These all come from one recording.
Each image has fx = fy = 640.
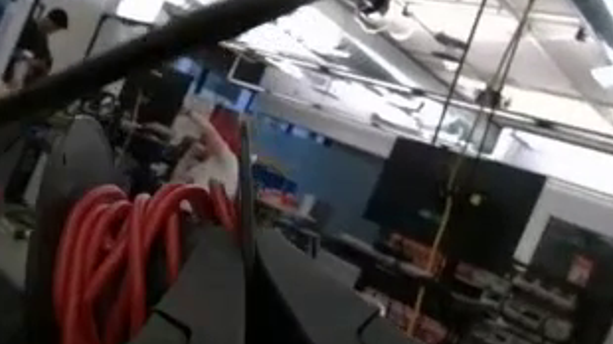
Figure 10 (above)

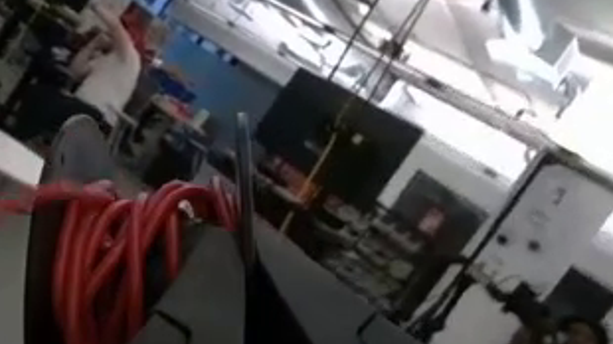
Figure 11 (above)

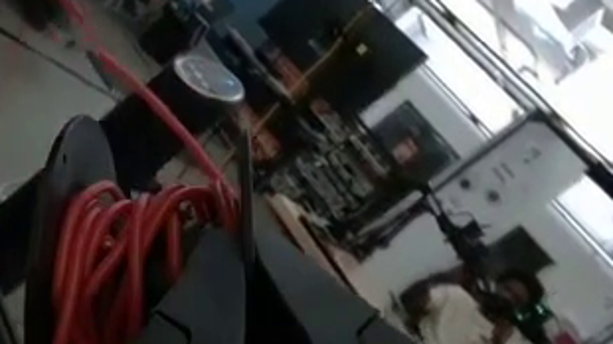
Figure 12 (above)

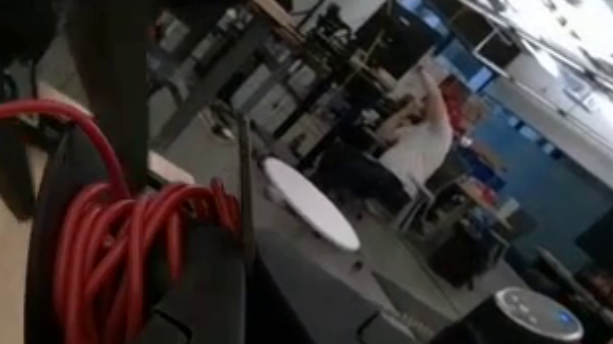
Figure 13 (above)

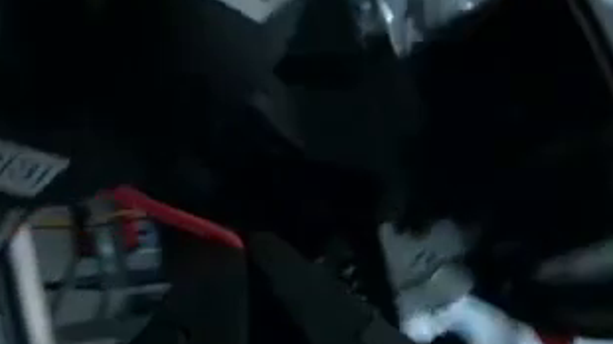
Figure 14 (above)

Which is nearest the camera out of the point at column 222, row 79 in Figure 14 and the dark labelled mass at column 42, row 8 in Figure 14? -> The dark labelled mass at column 42, row 8 in Figure 14
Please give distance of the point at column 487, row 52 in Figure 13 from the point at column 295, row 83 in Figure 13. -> 1.78 m
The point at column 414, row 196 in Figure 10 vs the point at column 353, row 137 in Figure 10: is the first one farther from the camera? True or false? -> False
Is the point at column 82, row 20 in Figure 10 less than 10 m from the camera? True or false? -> True
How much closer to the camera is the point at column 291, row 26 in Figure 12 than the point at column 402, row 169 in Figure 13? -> 1.21 m
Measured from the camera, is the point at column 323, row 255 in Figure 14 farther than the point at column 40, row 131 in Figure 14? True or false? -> True
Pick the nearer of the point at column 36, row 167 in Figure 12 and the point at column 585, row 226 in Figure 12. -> The point at column 36, row 167 in Figure 12
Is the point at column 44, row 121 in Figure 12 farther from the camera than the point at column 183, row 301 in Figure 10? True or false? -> True
